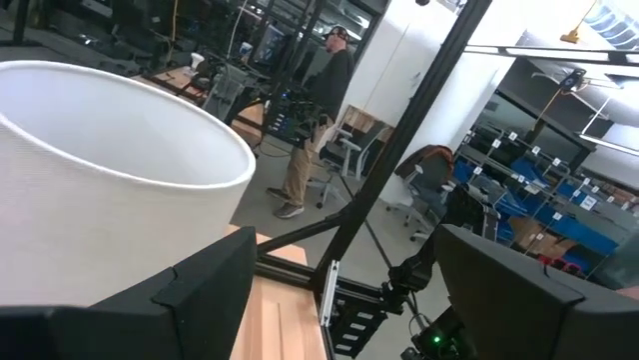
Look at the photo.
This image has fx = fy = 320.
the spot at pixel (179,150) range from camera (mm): 272
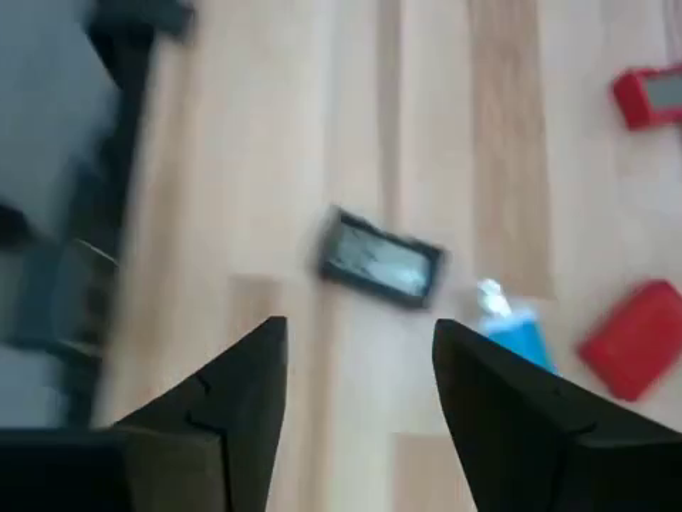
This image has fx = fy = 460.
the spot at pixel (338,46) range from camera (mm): 274
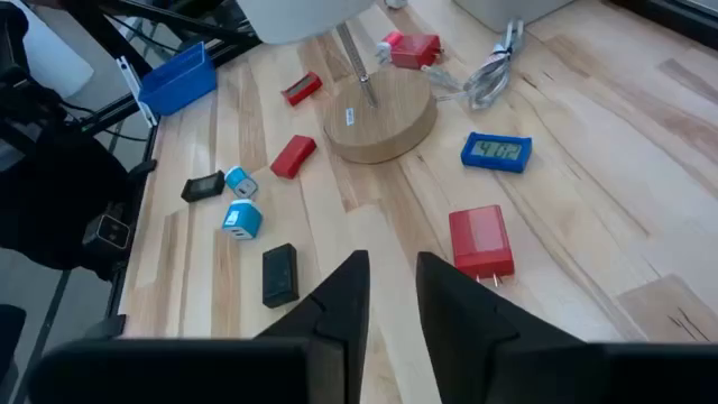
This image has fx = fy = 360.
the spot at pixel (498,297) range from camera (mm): 75
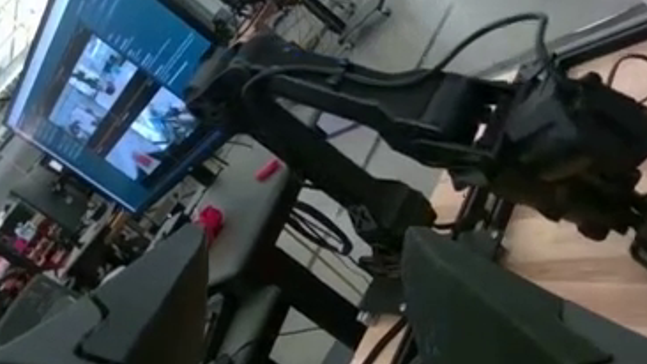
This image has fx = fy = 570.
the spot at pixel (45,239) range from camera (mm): 3378
